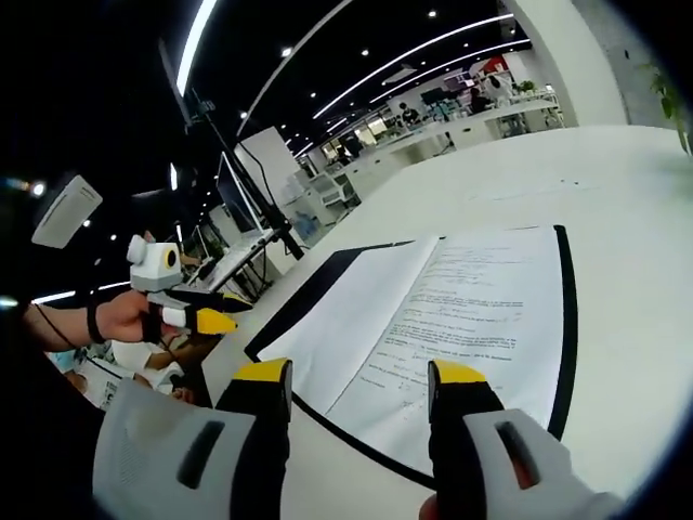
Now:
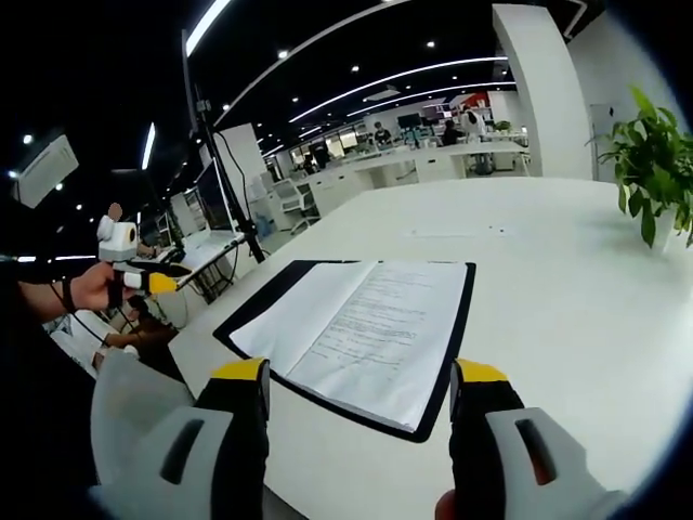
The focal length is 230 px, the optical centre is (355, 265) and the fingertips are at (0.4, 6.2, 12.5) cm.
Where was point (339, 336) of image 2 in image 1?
[400, 352]
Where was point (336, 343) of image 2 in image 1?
[396, 364]
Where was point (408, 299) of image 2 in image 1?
[492, 285]
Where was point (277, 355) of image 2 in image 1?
[316, 381]
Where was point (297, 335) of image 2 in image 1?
[341, 348]
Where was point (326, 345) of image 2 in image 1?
[381, 367]
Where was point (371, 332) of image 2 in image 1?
[447, 341]
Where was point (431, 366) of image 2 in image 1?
[548, 387]
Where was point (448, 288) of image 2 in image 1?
[541, 262]
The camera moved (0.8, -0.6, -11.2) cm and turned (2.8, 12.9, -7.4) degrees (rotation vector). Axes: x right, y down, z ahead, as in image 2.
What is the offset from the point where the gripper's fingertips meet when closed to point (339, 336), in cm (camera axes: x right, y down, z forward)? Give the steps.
In image 1: (400, 352)
Lens distortion: small
With the camera's turn undone = (400, 352) rotated by (-2.8, -12.9, 7.4) degrees = (336, 366)
Parallax in y = 366 - 336 = 30 px
Pixels from centre = 366 - 265 = 101 px
Depth = (focal length * move down - pixels from centre * move ahead) / parallax = (230 * (-0.6) - 101 * (-11.2)) / 30 = (-138 - (-1131.2)) / 30 = 993.2 / 30 = 33.1 cm
Right of the camera: about -2.4 cm
Down from the camera: about 10.6 cm
From the fingertips = (right, down, depth) - fingertips = (-2.4, 10.6, 33.1) - (0.4, 6.2, 12.5) = (-2.8, 4.4, 20.6) cm
Would closing now pinch that exact spot? no
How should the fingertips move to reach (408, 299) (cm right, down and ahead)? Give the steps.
In image 1: (492, 285)
Lens distortion: too large to triangulate
Depth: about 35.0 cm
Right of the camera: about 8.4 cm
Down from the camera: about 5.3 cm
From the fingertips = (right, down, depth) - fingertips = (8.4, 5.3, 35.0) - (0.4, 6.2, 12.5) = (8.0, -0.9, 22.5) cm
Would closing now pinch that exact spot? no
